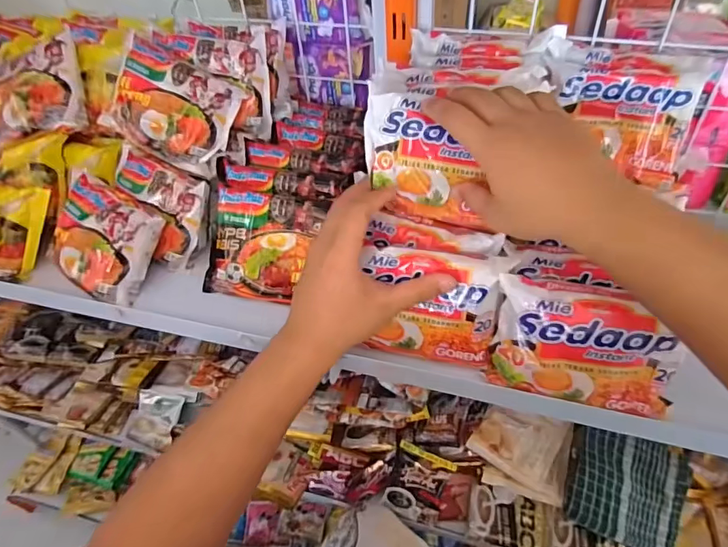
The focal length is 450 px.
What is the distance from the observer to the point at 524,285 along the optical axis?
319 millimetres

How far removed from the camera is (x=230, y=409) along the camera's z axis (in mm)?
326

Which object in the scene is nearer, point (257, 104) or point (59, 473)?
point (257, 104)

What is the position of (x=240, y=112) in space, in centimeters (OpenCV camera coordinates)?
(-13.6, -18.0, 50.5)

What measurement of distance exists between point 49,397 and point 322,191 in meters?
0.704

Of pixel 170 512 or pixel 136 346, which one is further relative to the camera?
pixel 136 346

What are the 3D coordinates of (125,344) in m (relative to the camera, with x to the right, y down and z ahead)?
(-0.426, 0.125, 0.843)

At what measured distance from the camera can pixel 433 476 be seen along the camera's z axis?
652 millimetres

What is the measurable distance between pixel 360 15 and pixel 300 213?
9.90 inches

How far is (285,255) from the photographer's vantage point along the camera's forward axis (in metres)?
0.431

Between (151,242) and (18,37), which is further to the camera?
(18,37)

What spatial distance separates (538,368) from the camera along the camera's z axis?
0.329 m

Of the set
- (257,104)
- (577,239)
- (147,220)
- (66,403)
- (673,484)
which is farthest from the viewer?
(66,403)

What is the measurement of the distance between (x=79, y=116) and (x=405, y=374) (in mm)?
448

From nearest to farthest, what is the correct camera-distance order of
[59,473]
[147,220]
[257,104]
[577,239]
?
[577,239] < [147,220] < [257,104] < [59,473]

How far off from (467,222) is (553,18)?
6.684 ft

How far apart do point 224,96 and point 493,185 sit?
32.8 cm

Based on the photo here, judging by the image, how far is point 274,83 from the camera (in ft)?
1.701

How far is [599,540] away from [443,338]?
450 millimetres

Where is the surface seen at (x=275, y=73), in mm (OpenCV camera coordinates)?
(-99, -230, 515)

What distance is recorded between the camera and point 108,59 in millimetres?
518

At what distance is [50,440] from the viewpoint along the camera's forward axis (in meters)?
1.240

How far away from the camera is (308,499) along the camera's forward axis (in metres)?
1.005
